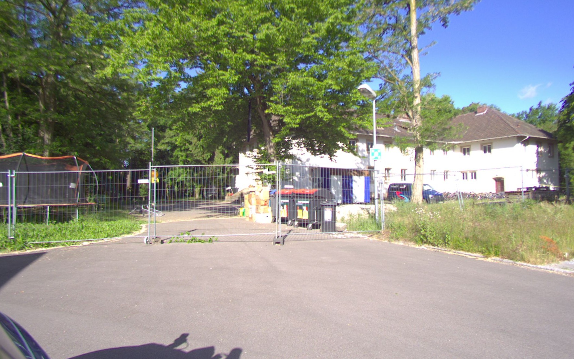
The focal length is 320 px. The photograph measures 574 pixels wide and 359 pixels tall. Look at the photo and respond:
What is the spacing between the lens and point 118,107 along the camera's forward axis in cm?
2267

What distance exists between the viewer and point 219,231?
442 inches

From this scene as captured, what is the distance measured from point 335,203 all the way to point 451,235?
368 centimetres

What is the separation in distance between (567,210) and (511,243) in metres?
4.19

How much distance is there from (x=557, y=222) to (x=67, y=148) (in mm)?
24803

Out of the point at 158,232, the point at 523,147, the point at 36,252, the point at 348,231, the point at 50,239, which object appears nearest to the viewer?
the point at 36,252

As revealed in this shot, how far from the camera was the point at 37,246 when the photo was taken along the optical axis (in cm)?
817

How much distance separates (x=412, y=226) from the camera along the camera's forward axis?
9.38 m

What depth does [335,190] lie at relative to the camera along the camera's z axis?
21740 mm

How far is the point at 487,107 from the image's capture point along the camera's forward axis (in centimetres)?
4682

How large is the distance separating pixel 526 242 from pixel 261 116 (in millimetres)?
12069

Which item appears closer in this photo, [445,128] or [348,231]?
[348,231]

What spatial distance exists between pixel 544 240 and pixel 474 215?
6.91ft

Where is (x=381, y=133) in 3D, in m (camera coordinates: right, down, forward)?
(11.36, -5.40, 39.13)

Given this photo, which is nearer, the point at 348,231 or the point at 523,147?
the point at 348,231

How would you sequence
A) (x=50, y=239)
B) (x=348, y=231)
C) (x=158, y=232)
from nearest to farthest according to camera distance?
(x=50, y=239)
(x=348, y=231)
(x=158, y=232)

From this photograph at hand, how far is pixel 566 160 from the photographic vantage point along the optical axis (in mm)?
50247

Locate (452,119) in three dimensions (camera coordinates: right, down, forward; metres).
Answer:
(8.54, -3.01, 16.97)

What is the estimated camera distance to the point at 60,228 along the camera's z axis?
10.4 metres

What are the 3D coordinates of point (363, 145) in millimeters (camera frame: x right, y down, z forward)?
(8891, -3824, 37639)

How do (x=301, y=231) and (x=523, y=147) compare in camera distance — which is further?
(x=523, y=147)

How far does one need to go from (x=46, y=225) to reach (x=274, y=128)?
39.4ft

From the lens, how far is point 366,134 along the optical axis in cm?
3654
